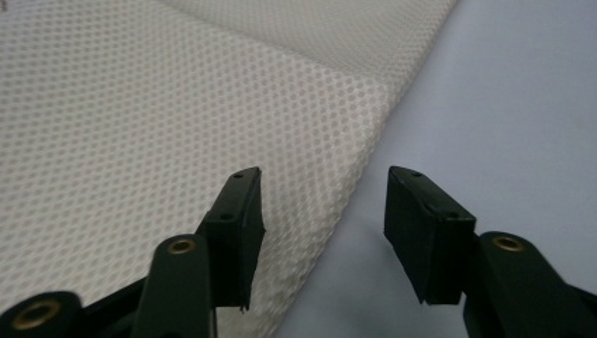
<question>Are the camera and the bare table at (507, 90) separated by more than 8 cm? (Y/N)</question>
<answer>Y</answer>
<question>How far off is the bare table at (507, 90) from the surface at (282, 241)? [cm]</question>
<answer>16.2</answer>
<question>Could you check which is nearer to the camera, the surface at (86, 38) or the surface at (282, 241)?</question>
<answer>surface at (282, 241)</answer>
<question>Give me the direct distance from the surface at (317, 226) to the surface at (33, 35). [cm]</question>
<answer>16.1</answer>
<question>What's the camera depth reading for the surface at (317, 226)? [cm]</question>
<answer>10.3</answer>
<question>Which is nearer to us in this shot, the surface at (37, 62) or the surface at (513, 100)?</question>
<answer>surface at (37, 62)</answer>
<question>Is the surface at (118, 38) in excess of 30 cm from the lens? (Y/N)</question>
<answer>N</answer>
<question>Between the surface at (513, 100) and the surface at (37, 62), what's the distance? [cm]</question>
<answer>24.6</answer>
